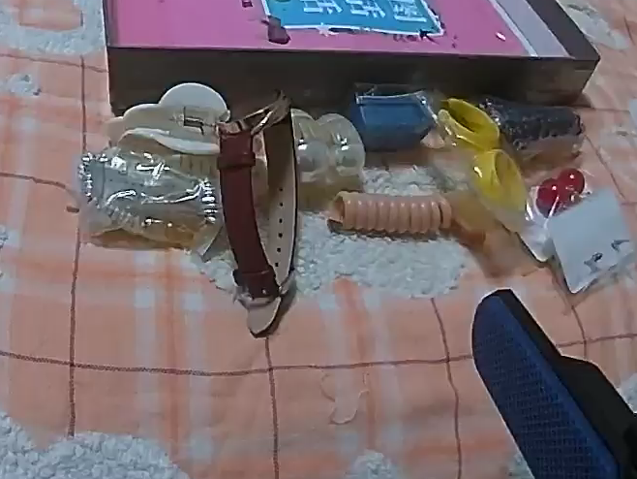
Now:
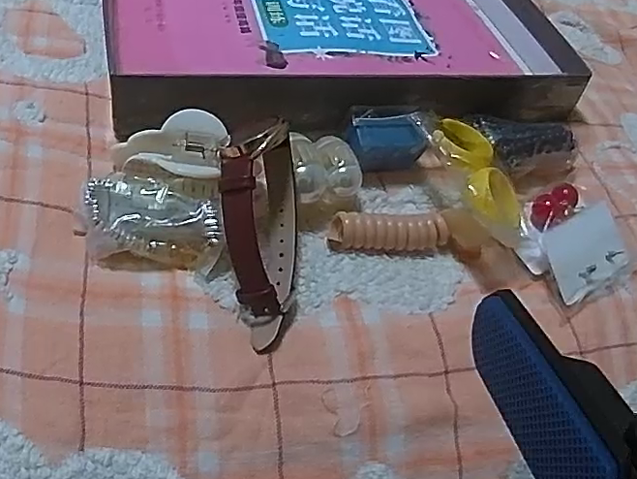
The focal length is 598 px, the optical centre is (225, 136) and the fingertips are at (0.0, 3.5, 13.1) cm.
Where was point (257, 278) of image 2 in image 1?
[255, 258]
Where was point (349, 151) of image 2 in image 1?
[352, 129]
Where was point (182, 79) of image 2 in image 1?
[181, 52]
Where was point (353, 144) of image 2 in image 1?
[357, 123]
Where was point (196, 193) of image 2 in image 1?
[193, 169]
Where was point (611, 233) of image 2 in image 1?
[617, 220]
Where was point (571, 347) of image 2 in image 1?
[575, 338]
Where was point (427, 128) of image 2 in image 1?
[432, 108]
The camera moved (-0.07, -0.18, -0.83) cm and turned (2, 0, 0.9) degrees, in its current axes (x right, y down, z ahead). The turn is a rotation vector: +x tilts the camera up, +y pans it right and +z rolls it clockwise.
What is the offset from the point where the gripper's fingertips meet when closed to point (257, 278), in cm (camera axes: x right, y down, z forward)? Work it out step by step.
Same point in image 1: (255, 258)
Lens distortion: small
Without the rotation = (255, 258) rotated by (-2, 0, -0.9) degrees = (257, 279)
Disparity in y = 279 - 278 = 1 px, too small to triangulate
Depth by eye ≈ 23.8 cm
Right of the camera = (x - centre x) · depth / focal length = (257 - 225) · 23.8 / 598 = 1.3 cm
Down from the camera = (y - centre y) · depth / focal length = (278 - 136) · 23.8 / 598 = 5.7 cm
Offset = (right, down, depth) - fingertips = (1.3, 5.7, 23.8) - (0.0, 3.5, 13.1) = (1.3, 2.2, 10.7) cm
Between the fingers? no
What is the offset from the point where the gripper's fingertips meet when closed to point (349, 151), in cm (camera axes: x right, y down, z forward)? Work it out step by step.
Same point in image 1: (352, 129)
Lens distortion: small
Without the rotation = (352, 129) rotated by (-2, 0, -0.9) degrees = (352, 148)
Disparity in x = 352 - 349 = 3 px, too small to triangulate
Depth by eye ≈ 29.0 cm
Right of the camera = (x - centre x) · depth / focal length = (349 - 225) · 29.0 / 598 = 6.0 cm
Down from the camera = (y - centre y) · depth / focal length = (151 - 136) · 29.0 / 598 = 0.7 cm
Offset = (right, down, depth) - fingertips = (6.0, 0.7, 29.0) - (0.0, 3.5, 13.1) = (6.0, -2.8, 15.9) cm
Between the fingers? no
